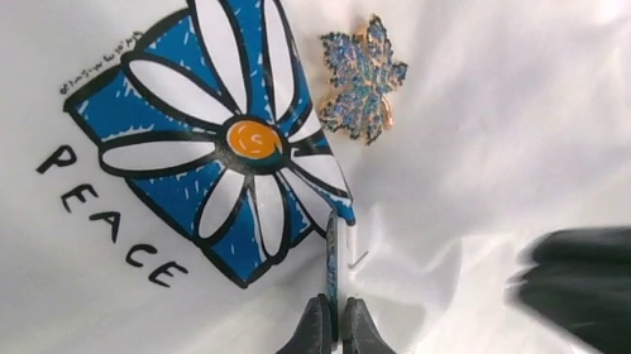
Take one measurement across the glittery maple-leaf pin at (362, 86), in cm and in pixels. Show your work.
True span ≈ 3.5 cm
Opposite edges: (361, 136), (365, 27)
Span in the image = √((365 − 361)² + (136 − 27)²) = 109 px
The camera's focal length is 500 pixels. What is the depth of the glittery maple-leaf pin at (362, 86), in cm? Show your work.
Distance = focal length × true span ÷ span in the image = 500 × 3.5 ÷ 109 = 16.1 cm
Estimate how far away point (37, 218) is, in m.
0.13
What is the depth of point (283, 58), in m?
0.14
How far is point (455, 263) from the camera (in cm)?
19.8
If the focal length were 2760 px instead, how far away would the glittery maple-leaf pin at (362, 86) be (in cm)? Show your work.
Distance = focal length × true span ÷ span in the image = 2760 × 3.5 ÷ 109 = 88.6 cm
